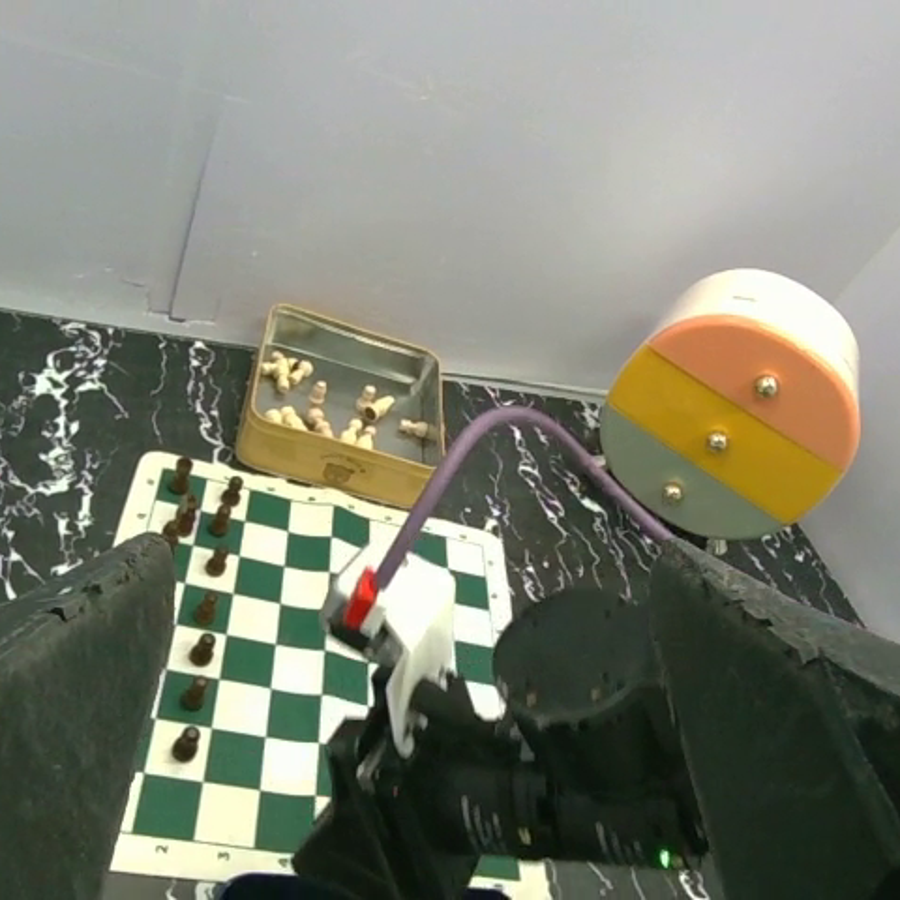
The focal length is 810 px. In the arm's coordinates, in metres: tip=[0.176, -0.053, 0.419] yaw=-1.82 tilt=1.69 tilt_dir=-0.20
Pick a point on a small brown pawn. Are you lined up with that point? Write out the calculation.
Small brown pawn: at (186, 745)
Where the gripper would land, going straight down: below the image
Gap right in the image: about 0.005 m
Gap up in the image: about 0.155 m
Image right, in the arm's axes = (cos(yaw), sin(yaw)) = (cos(-1.82), sin(-1.82)) = (-0.247, -0.969)
Image up, in the arm's axes = (-sin(yaw), cos(yaw)) = (0.969, -0.247)
Move = gap right * image right + gap up * image up = 0.005 * (-0.247, -0.969) + 0.155 * (0.969, -0.247) = (0.149, -0.043) m
Goal = tip + move = (0.176, -0.053) + (0.149, -0.043) = (0.325, -0.096) m
Distance to move = sqrt(0.149^2 + (-0.043)^2) = 0.155 m
Lined up (within 0.02 m)? 0.155 >= 0.02, so no
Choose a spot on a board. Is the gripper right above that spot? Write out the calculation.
Board: at (218, 816)
Where the gripper would land, going straight down: below the image
Gap right in the image: about 0.035 m
Gap up in the image: about 0.119 m
Image right, in the arm's axes = (cos(yaw), sin(yaw)) = (cos(-1.82), sin(-1.82)) = (-0.247, -0.969)
Image up, in the arm's axes = (-sin(yaw), cos(yaw)) = (0.969, -0.247)
Move = gap right * image right + gap up * image up = 0.035 * (-0.247, -0.969) + 0.119 * (0.969, -0.247) = (0.107, -0.063) m
Goal = tip + move = (0.176, -0.053) + (0.107, -0.063) = (0.283, -0.116) m
Distance to move = sqrt(0.107^2 + (-0.063)^2) = 0.124 m
Lined up (within 0.02 m)? 0.124 >= 0.02, so no
